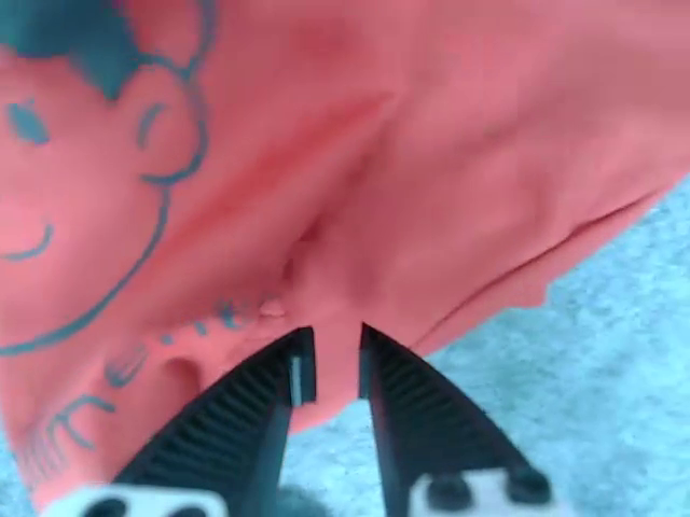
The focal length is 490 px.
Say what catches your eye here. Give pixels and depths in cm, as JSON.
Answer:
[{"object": "red shirt", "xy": [377, 162], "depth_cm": 12.8}]

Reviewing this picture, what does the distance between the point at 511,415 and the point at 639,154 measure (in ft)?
0.328

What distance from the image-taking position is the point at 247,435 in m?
0.094

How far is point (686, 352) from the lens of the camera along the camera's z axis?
17.2cm

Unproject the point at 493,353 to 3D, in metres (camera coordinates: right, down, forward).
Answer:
(0.051, 0.032, 0.167)

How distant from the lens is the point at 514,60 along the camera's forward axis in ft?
0.408

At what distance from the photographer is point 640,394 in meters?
0.180

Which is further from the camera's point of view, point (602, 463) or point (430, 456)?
point (602, 463)

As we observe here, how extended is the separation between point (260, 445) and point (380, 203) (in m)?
0.070

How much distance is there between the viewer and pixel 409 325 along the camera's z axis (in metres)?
0.146

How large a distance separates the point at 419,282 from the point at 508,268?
3.1 cm

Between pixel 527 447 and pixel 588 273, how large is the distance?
0.253ft

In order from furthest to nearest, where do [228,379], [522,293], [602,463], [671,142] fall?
[602,463] → [522,293] → [671,142] → [228,379]

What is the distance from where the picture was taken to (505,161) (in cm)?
13.7

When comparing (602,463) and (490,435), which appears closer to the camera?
(490,435)

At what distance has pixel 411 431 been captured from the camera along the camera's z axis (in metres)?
0.095

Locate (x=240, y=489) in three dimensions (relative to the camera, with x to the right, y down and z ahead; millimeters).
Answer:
(-17, 38, 81)

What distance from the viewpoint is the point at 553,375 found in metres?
0.173
